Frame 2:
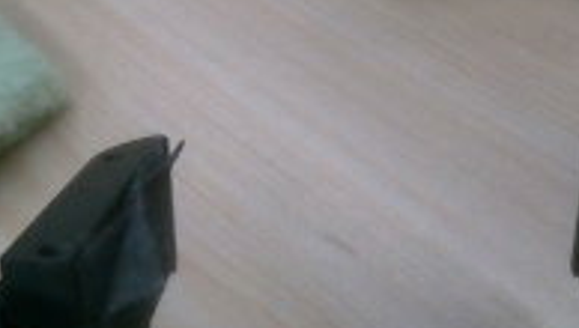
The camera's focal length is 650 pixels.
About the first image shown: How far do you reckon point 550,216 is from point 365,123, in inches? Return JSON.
{"result_in": 1.8}
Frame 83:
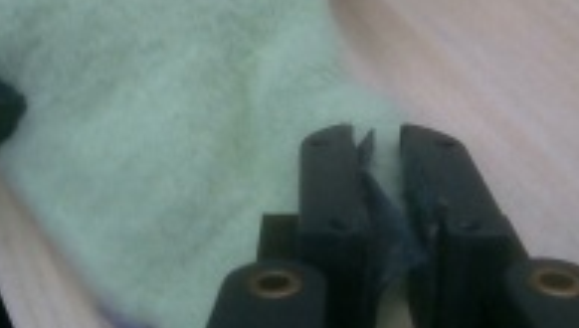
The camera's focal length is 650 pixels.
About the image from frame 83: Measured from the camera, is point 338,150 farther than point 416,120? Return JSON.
{"result": false}
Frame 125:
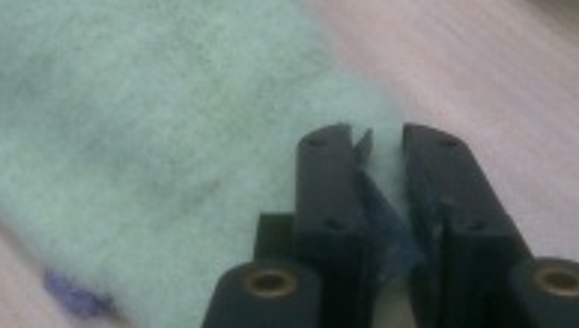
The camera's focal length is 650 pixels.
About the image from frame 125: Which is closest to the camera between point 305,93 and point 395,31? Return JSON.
{"result": "point 305,93"}
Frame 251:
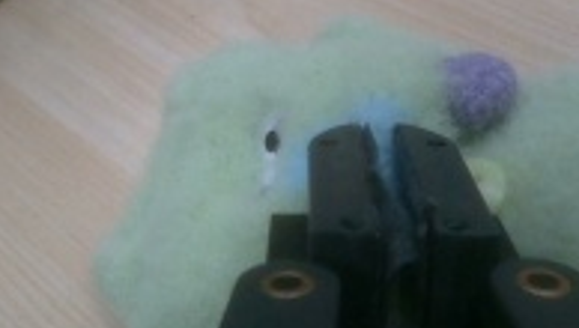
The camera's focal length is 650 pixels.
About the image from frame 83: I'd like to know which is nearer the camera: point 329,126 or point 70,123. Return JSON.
{"result": "point 329,126"}
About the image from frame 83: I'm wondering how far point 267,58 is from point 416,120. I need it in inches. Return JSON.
{"result_in": 1.7}
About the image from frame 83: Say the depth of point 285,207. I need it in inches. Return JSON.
{"result_in": 3.9}
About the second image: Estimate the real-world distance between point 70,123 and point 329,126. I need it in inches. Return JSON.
{"result_in": 2.2}
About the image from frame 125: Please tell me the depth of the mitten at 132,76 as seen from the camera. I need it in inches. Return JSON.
{"result_in": 4.0}
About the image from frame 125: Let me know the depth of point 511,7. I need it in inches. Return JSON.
{"result_in": 5.3}
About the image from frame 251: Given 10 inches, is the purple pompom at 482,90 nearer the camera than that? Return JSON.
{"result": true}
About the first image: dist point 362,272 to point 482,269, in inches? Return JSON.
{"result_in": 0.9}
